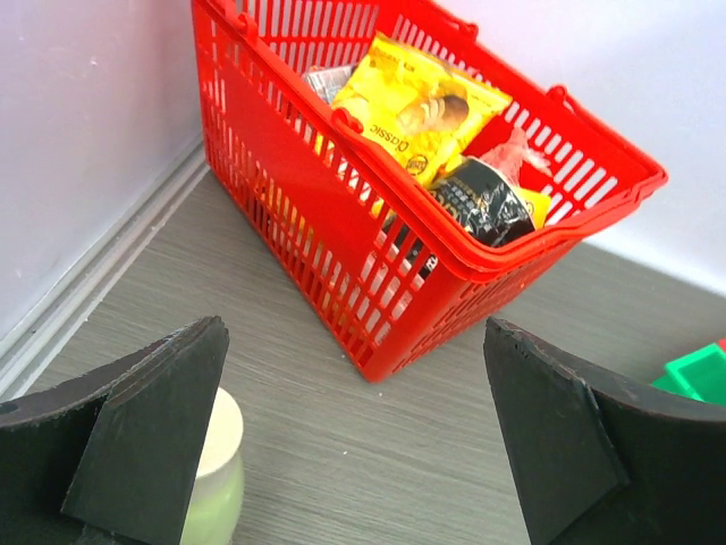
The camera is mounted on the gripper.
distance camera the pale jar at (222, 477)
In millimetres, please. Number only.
206
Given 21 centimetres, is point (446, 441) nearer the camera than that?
No.
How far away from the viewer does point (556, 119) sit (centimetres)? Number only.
48.9
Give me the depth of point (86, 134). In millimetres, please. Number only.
427
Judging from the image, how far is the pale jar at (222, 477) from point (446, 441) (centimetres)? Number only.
28.5
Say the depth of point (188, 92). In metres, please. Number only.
0.594
